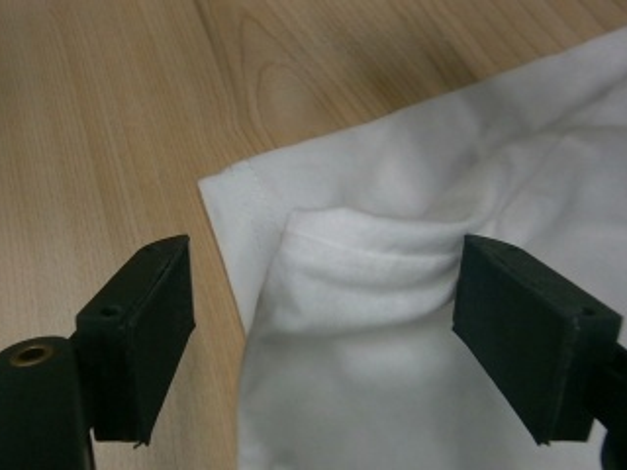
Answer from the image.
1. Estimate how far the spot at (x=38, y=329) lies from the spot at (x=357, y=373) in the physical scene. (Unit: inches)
It's about 4.0 inches.
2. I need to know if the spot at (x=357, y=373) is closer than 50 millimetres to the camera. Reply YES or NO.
NO.
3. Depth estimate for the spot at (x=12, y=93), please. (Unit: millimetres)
Its depth is about 165 millimetres.
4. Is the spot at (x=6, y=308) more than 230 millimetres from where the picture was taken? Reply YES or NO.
NO.
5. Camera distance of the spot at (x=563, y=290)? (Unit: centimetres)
7.3 centimetres from the camera.
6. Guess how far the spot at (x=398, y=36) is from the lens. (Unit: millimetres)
It's 169 millimetres away.
